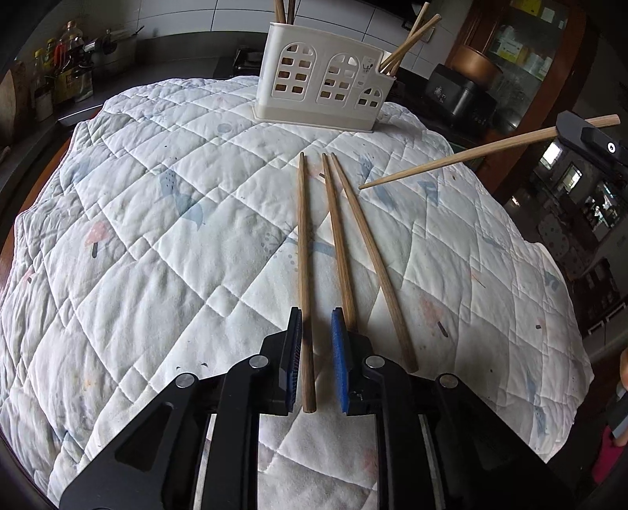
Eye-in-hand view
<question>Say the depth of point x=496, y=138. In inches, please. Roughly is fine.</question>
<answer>Around 32 in.</answer>
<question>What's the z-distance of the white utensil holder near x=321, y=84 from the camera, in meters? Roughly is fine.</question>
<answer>Around 0.27 m.</answer>
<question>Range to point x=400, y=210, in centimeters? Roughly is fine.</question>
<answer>Around 25 cm.</answer>
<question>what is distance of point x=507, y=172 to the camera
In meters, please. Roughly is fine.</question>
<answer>Around 0.80 m.</answer>
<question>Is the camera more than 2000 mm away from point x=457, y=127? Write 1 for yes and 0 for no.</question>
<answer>0</answer>
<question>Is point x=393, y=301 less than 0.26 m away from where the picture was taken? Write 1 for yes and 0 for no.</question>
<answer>1</answer>
